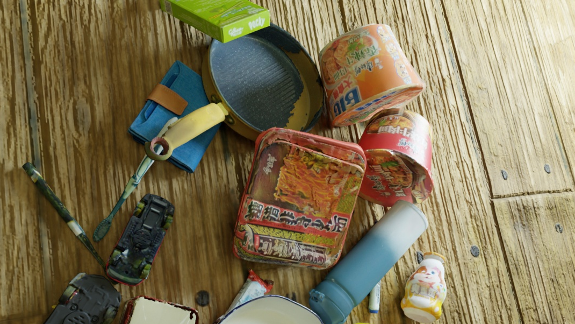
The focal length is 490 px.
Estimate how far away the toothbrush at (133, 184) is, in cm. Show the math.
Edge pixels: (177, 117), (95, 241)
Actual size across the view ≈ 19.2 cm
Size in pixels = √((177 − 95)² + (241 − 117)²) = 149 px
Distance from the camera = focal length × actual size ÷ size in pixels = 490 × 19.2 ÷ 149 = 63.1 cm
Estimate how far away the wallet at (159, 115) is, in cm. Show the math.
Edge pixels: (188, 66), (140, 144)
Actual size across the view ≈ 12.8 cm
Size in pixels = √((188 − 140)² + (144 − 66)²) = 92 px
Distance from the camera = focal length × actual size ÷ size in pixels = 490 × 12.8 ÷ 92 = 68.2 cm
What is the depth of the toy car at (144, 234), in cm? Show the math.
Edge pixels: (163, 197), (121, 283)
Actual size across the view ≈ 12.1 cm
Size in pixels = √((163 − 121)² + (283 − 197)²) = 96 px
Distance from the camera = focal length × actual size ÷ size in pixels = 490 × 12.1 ÷ 96 = 61.8 cm
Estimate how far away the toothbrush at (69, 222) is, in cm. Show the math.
Edge pixels: (25, 163), (105, 266)
Actual size across the view ≈ 16.2 cm
Size in pixels = √((105 − 25)² + (266 − 163)²) = 130 px
Distance from the camera = focal length × actual size ÷ size in pixels = 490 × 16.2 ÷ 130 = 61.1 cm
